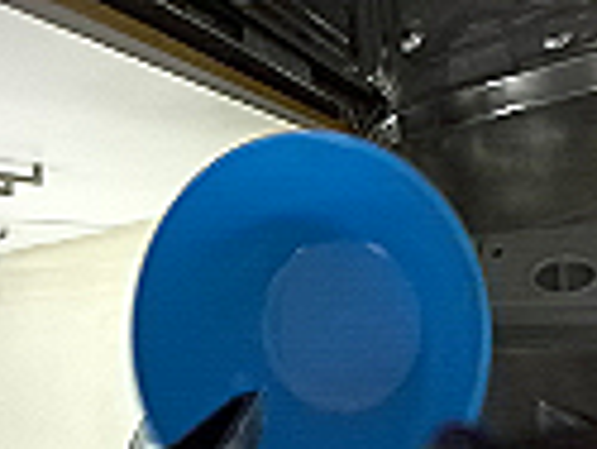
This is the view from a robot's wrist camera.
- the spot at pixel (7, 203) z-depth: 42.4 in
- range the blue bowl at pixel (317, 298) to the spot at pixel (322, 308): 0.2 in
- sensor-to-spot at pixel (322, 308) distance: 8.6 in
